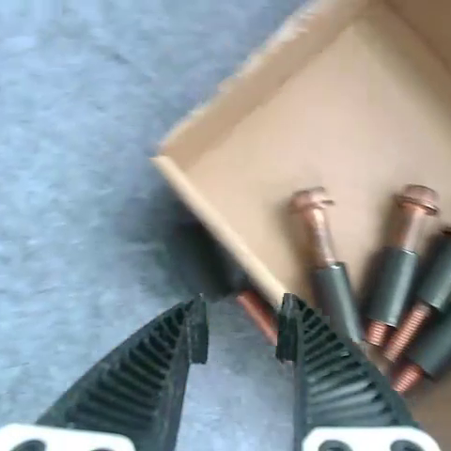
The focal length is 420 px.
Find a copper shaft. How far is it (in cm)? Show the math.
Pixel: (404, 335)
Edges: (387, 359), (427, 304)
Apparent size = sqrt((427 - 387)^2 + (359 - 304)^2) = 68 px
Actual size ≈ 3.1 cm
Distance from the camera = focal length * actual size / apparent size = 420 * 3.1 / 68 = 19.1 cm
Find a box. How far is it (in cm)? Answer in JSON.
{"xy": [370, 98], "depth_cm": 20.7}
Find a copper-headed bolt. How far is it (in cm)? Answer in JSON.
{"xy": [416, 201], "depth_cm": 19.5}
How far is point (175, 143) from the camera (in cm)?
15.1
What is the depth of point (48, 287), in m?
0.19
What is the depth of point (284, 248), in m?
0.20
